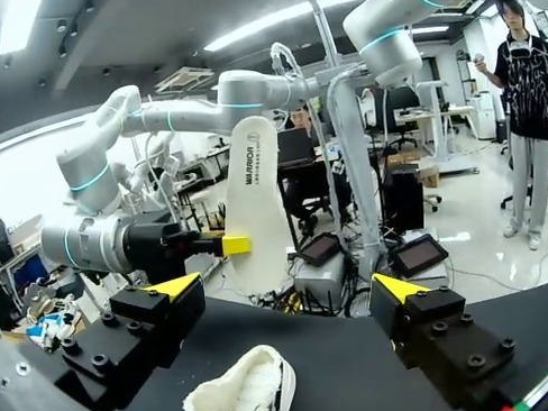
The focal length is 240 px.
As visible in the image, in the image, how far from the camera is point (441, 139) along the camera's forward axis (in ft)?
9.237

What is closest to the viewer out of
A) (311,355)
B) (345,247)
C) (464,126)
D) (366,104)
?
(311,355)

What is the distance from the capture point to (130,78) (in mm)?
3843

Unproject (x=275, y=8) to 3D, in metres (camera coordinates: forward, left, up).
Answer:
(3.171, 0.035, 3.516)

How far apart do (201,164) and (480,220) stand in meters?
5.879

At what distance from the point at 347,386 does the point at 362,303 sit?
100.3 centimetres

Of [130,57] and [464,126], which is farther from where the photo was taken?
[464,126]

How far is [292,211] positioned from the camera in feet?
7.008

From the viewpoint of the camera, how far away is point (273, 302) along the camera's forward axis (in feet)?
4.862

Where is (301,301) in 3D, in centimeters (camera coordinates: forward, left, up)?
(121.6, -14.4, -52.5)

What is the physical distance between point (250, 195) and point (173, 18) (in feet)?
13.651

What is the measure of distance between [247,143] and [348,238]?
1.149 metres

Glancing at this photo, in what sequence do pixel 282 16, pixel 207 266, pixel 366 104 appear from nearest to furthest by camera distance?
1. pixel 366 104
2. pixel 207 266
3. pixel 282 16

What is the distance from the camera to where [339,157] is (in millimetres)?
1443

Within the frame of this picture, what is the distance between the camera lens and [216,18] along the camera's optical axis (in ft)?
10.491

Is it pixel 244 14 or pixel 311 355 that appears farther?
pixel 244 14

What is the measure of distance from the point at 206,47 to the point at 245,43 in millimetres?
1581

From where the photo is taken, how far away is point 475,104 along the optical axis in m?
3.058

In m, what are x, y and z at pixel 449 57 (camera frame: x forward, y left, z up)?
(3.546, -4.030, 3.394)

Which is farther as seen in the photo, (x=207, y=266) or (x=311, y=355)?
(x=207, y=266)

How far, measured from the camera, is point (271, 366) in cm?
28.4

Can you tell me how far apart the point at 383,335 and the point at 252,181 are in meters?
0.306

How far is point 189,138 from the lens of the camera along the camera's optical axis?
230.45 inches
